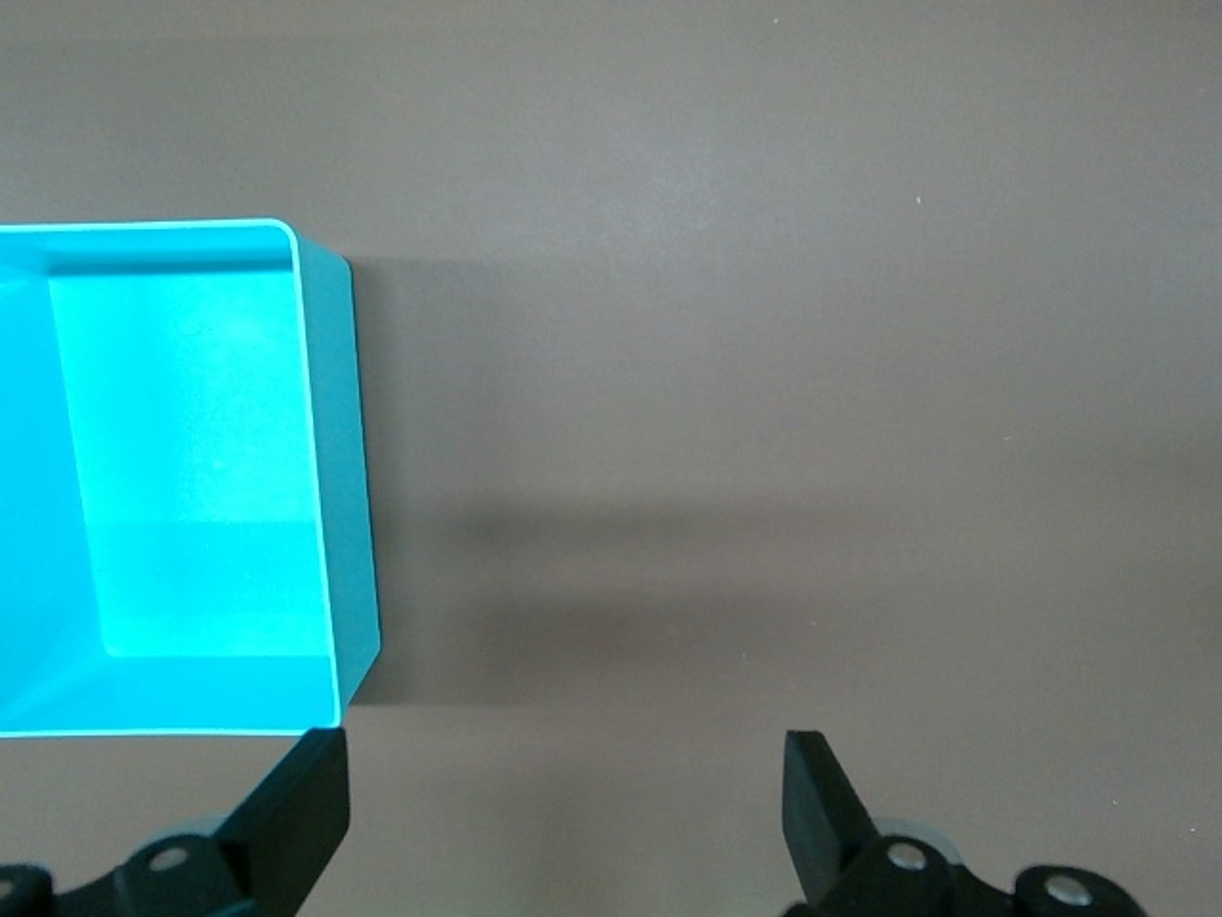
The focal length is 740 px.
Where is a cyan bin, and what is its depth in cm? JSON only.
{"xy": [188, 553], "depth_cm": 56.5}
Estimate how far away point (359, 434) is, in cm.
53.8
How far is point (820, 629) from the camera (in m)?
0.56
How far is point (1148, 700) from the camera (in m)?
0.56
